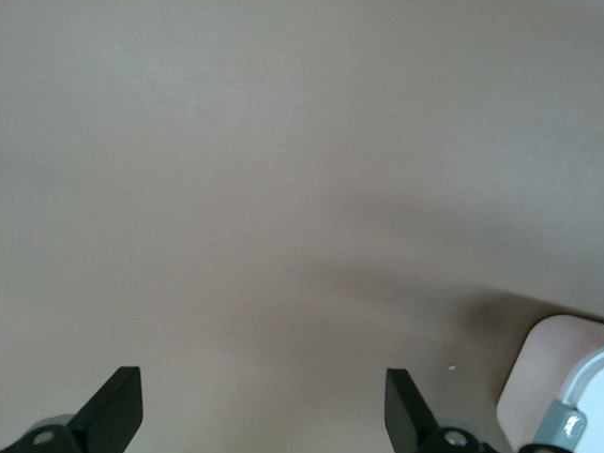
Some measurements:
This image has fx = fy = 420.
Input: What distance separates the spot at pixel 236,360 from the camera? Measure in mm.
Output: around 610 mm
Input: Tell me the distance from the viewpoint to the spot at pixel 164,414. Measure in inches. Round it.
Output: around 25 in
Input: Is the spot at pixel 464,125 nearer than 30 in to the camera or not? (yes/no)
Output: yes
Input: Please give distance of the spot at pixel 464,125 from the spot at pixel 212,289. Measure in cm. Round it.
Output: around 40 cm
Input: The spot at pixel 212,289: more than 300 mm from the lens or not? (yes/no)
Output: yes
